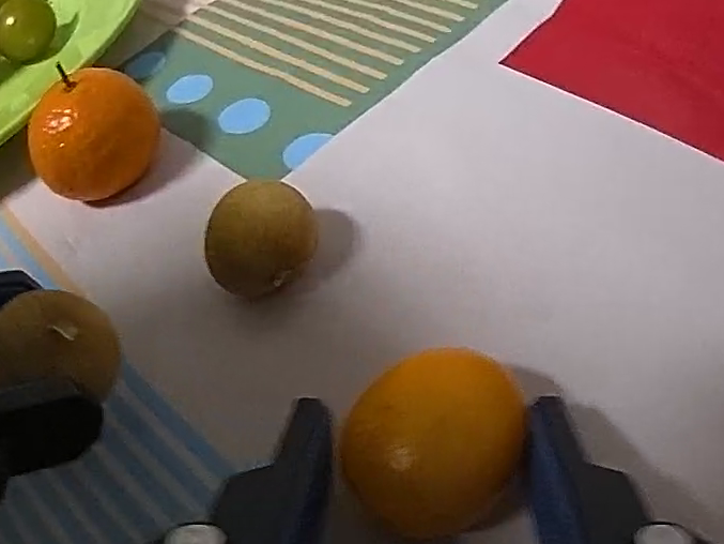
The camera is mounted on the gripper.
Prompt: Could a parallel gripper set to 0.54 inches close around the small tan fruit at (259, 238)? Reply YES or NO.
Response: NO

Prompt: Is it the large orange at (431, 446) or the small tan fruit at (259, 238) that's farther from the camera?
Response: the small tan fruit

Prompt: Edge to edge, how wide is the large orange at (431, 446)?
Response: 1.3 inches

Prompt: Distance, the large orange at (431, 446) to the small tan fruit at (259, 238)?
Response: 2.6 inches

